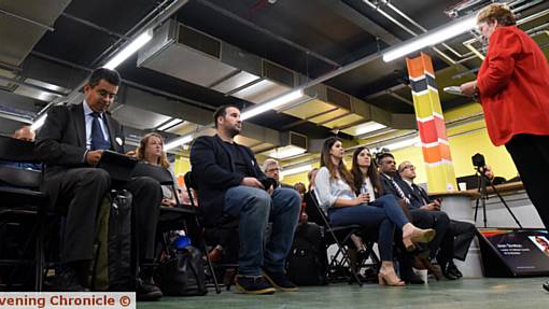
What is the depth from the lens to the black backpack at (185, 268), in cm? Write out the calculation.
Opposite edges: (156, 271), (204, 271)
True size across the view ≈ 23.9 cm
Size in pixels = 204 − 156 = 48 px
Focal length ≈ 400 px
Depth = focal length × true size / size in pixels = 400 × 23.9 / 48 = 199.2 cm
